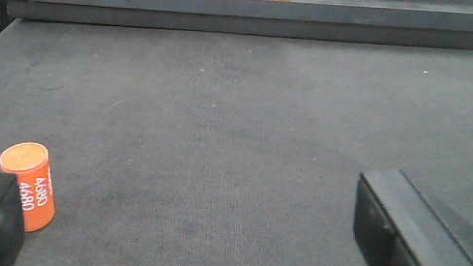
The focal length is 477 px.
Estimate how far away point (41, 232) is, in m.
0.467
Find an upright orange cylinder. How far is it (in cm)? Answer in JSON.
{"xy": [27, 185], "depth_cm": 45.6}
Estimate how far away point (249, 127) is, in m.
0.657
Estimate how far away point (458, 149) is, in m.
0.627
